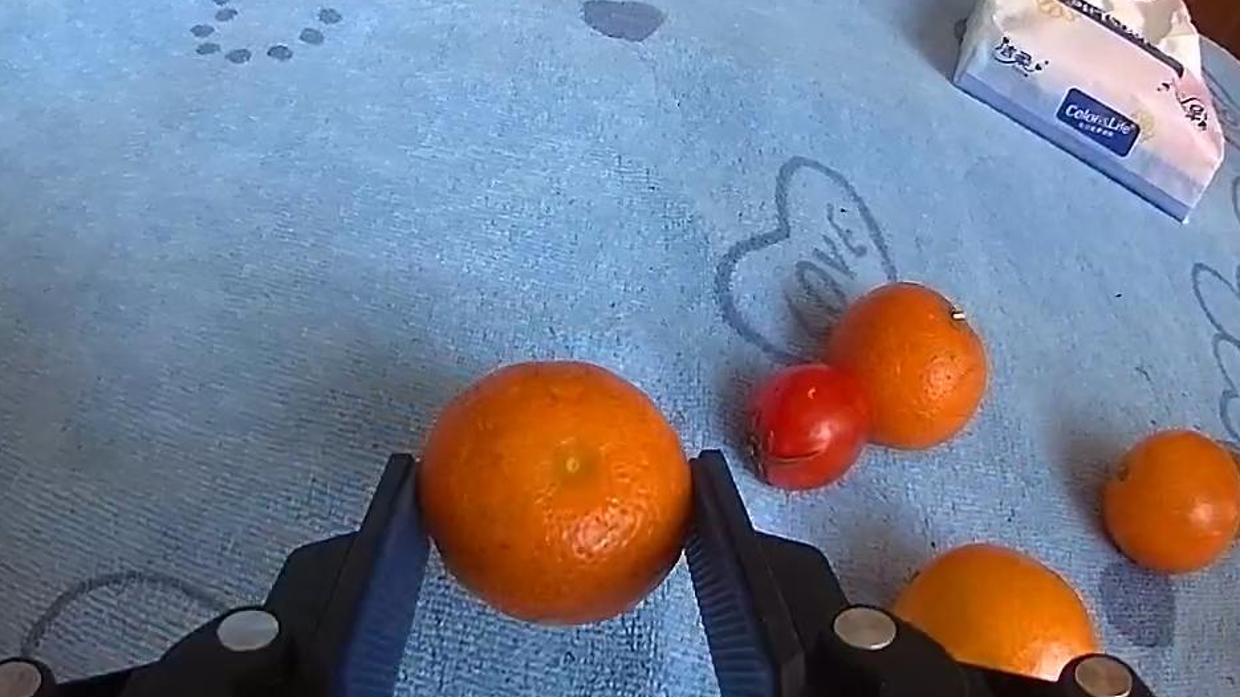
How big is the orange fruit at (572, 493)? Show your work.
Real span ≈ 3.7 cm
Edge pixels: (419, 493), (690, 493)
Span in the image = 690 - 419 = 271 px
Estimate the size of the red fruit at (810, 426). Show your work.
Real span ≈ 2.6 cm
Edge pixels: (810, 363), (810, 488)
Span in the image = 488 - 363 = 125 px
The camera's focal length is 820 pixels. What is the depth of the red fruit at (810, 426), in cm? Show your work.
Distance = focal length * real span / span in the image = 820 * 2.6 / 125 = 17.1 cm
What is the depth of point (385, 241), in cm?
19.2
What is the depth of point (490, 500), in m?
0.10
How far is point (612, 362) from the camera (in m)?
0.18
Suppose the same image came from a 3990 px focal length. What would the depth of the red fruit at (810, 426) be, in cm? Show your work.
Distance = focal length * real span / span in the image = 3990 * 2.6 / 125 = 83.0 cm
